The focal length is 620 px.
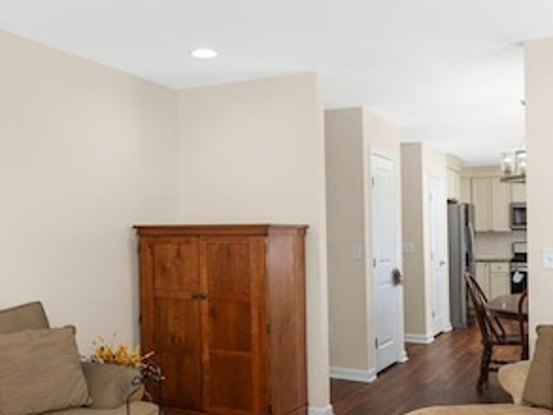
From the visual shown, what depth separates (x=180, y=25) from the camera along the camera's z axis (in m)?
3.39

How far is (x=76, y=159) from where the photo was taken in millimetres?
3864

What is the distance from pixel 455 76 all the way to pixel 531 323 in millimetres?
1852

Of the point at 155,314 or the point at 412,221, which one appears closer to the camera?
the point at 155,314

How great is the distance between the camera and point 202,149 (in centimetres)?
475

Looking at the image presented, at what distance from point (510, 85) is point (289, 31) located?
2.18 meters

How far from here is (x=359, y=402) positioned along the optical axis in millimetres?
4768

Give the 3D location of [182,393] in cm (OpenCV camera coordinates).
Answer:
(-64, 126, 408)

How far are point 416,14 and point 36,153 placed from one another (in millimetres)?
2253

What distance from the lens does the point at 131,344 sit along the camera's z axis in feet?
13.8

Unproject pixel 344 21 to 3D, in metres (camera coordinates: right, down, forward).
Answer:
(0.36, -0.99, 3.38)

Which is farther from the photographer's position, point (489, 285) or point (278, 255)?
point (489, 285)

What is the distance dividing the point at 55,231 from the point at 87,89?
96 centimetres

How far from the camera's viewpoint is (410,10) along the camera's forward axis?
3228mm

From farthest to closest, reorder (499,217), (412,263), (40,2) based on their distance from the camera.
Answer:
1. (499,217)
2. (412,263)
3. (40,2)

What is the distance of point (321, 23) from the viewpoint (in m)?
3.40

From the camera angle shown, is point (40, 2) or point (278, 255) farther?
point (278, 255)

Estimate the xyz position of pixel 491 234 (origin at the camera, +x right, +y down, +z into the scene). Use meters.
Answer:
(3.32, 0.44, 9.75)

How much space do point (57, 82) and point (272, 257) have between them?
172 cm

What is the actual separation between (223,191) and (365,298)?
164 cm

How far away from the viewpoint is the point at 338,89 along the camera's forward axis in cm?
487

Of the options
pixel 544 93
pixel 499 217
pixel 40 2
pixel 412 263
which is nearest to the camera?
pixel 40 2

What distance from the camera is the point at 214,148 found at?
4710mm
